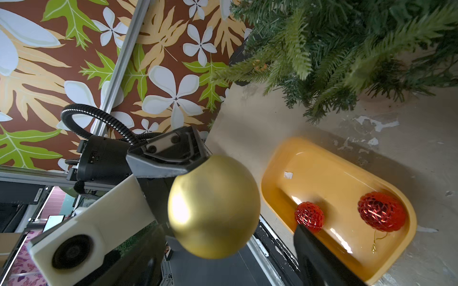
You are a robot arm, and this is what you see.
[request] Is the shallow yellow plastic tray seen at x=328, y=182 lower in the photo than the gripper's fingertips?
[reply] No.
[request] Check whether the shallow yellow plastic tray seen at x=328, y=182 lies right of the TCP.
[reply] Yes.
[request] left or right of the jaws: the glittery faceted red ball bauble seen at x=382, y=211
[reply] Right, that's it.
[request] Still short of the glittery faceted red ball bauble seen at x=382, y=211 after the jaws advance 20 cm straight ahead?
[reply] No.
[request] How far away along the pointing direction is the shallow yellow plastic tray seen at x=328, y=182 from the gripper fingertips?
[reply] Approx. 21.3 cm.
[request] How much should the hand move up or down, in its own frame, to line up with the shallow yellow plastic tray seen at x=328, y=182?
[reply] Go 13.8 cm down.
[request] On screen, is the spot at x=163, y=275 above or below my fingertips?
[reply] The spot at x=163, y=275 appears below the fingertips in the shot.
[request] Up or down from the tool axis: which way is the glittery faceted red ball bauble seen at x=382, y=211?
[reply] Go down.
